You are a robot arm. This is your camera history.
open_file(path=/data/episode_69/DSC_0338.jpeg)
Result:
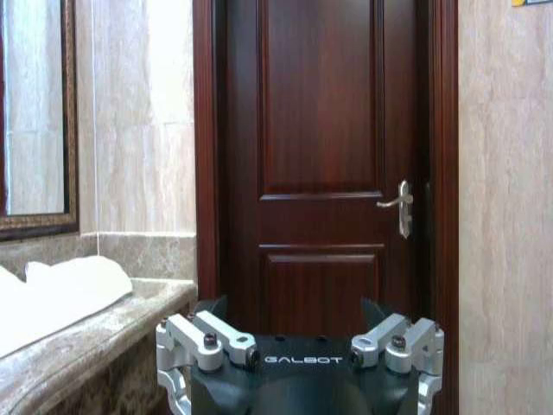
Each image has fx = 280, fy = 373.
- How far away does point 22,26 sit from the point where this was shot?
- Looks like 104 cm.
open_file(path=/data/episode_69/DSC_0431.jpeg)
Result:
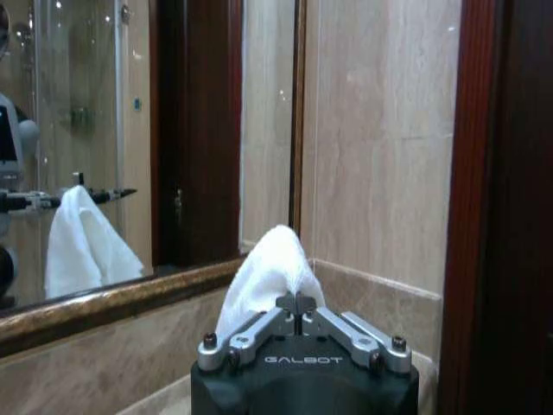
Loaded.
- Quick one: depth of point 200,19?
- The depth is 142 cm.
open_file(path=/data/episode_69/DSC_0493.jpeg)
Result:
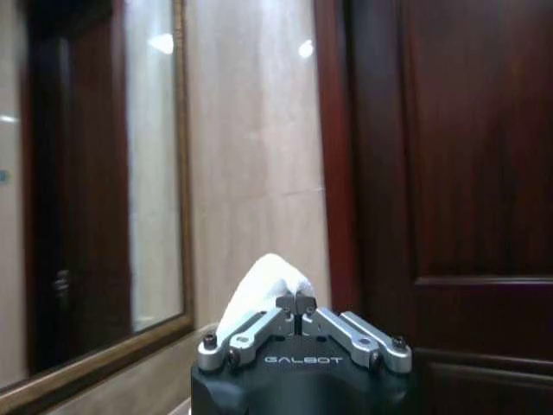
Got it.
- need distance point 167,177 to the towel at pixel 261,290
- Best guess: 90 cm.
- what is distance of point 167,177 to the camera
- That's 102 cm.
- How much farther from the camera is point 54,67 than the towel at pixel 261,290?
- 131 cm behind.
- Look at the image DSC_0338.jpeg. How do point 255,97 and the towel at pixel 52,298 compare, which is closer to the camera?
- It's the towel at pixel 52,298.
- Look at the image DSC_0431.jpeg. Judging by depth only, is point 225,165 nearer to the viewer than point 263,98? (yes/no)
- no
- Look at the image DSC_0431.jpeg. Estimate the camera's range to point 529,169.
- 62 cm or so.
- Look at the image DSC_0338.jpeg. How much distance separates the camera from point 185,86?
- Roughly 97 cm.
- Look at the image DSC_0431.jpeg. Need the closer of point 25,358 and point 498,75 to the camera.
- It's point 25,358.
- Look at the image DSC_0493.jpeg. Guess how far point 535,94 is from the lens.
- It's about 63 cm away.
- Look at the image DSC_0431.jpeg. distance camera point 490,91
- It's about 57 cm away.
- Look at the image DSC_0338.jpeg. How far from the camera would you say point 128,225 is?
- 98 cm.
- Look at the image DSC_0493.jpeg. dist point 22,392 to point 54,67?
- Straight line: 158 cm.
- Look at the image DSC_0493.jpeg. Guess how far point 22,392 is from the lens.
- Roughly 44 cm from the viewpoint.
